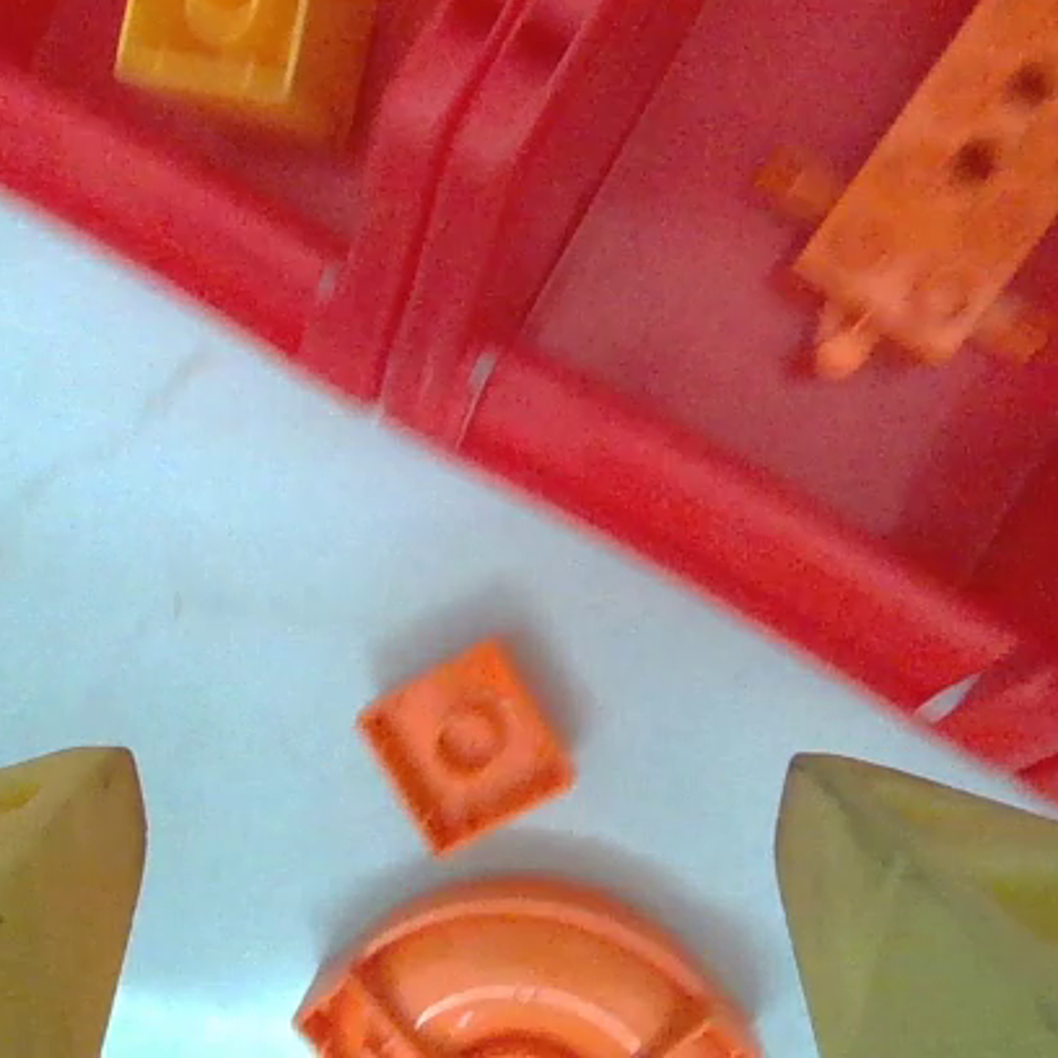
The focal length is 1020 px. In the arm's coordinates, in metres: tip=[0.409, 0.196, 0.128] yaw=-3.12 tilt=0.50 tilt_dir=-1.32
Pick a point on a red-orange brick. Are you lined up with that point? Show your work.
Red-orange brick: pixel (960, 151)
Where the gripper would land: (529, 614)
Error right in the picture ~ 0.076 m
Error up in the picture ~ 0.084 m
Picture right, in the arm's axes = (cos(yaw), sin(yaw)) = (cos(-3.12), sin(-3.12)) = (-1.000, -0.022)
Picture up, in the arm's axes = (-sin(yaw), cos(yaw)) = (0.022, -1.000)
Move = error right * picture right + error up * picture up = 0.076 * (-1.000, -0.022) + 0.084 * (0.022, -1.000) = (-0.074, -0.086) m
New position = tip + move = (0.409, 0.196) + (-0.074, -0.086) = (0.335, 0.110) m
Distance to move = sqrt((-0.074)**2 + (-0.086)**2) = 0.113 m
Lined up (within 0.02 m)? 0.113 >= 0.02, so no
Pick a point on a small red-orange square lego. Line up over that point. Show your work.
Small red-orange square lego: pixel (468, 742)
Where the gripper would land: (529, 614)
Error right in the picture ~ -0.012 m
Error up in the picture ~ -0.025 m
Picture right, in the arm's axes = (cos(yaw), sin(yaw)) = (cos(-3.12), sin(-3.12)) = (-1.000, -0.022)
Picture up, in the arm's axes = (-sin(yaw), cos(yaw)) = (0.022, -1.000)
Move = error right * picture right + error up * picture up = -0.012 * (-1.000, -0.022) + (-0.025) * (0.022, -1.000) = (0.011, 0.025) m
New position = tip + move = (0.409, 0.196) + (0.011, 0.025) = (0.420, 0.221) m
Distance to move = sqrt(0.011**2 + 0.025**2) = 0.027 m
Lined up before the move (within 0.02 m)? 0.027 >= 0.02, so no
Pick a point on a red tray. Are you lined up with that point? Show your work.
Red tray: pixel (714, 514)
Where the gripper would land: (529, 614)
Error right in the picture ~ 0.031 m
Error up in the picture ~ 0.022 m
Picture right, in the arm's axes = (cos(yaw), sin(yaw)) = (cos(-3.12), sin(-3.12)) = (-1.000, -0.022)
Picture up, in the arm's axes = (-sin(yaw), cos(yaw)) = (0.022, -1.000)
Move = error right * picture right + error up * picture up = 0.031 * (-1.000, -0.022) + 0.022 * (0.022, -1.000) = (-0.031, -0.023) m
New position = tip + move = (0.409, 0.196) + (-0.031, -0.023) = (0.378, 0.173) m
Distance to move = sqrt((-0.031)**2 + (-0.023)**2) = 0.039 m
Lined up (within 0.02 m)? 0.039 >= 0.02, so no
